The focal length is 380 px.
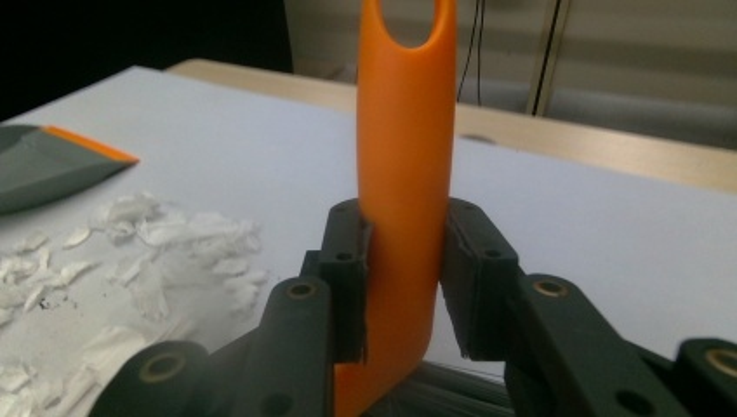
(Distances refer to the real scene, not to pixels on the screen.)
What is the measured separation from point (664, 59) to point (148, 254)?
142.2 centimetres

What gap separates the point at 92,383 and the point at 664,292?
324 millimetres

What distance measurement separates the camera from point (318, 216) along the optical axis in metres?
0.293

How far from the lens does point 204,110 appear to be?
0.457 metres

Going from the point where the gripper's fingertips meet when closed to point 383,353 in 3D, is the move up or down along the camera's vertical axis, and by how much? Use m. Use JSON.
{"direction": "down", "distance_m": 0.029}

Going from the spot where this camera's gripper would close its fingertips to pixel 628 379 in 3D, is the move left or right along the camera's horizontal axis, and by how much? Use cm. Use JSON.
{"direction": "right", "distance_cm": 2.4}

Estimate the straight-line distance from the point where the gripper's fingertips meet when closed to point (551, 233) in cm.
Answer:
18.8

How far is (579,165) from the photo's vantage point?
1.025 feet

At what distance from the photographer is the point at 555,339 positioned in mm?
55

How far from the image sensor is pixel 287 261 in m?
0.261

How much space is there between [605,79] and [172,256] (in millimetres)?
1402

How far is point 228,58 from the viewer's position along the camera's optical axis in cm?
115.7

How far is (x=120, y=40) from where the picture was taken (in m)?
0.899

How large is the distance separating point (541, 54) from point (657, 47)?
1.046 feet

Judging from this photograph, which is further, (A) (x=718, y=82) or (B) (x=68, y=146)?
(A) (x=718, y=82)

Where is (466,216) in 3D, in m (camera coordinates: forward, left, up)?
(0.089, -0.023, -0.002)

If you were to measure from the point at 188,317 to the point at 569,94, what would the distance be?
143.2 centimetres

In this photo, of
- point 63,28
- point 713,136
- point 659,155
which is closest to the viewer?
point 659,155

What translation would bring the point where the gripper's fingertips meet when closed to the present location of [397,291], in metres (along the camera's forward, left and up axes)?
(-0.023, 0.002, -0.013)

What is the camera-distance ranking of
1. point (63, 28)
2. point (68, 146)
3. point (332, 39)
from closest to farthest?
point (68, 146), point (63, 28), point (332, 39)

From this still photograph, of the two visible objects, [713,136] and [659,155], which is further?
[713,136]

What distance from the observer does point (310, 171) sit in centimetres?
34.0

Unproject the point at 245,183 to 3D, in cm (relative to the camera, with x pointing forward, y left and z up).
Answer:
(33.5, 10.8, 2.2)

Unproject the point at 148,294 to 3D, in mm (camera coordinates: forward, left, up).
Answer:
(247, 144, -57)

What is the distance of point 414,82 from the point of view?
0.255 ft

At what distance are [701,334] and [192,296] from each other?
0.292m

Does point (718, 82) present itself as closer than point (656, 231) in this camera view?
No
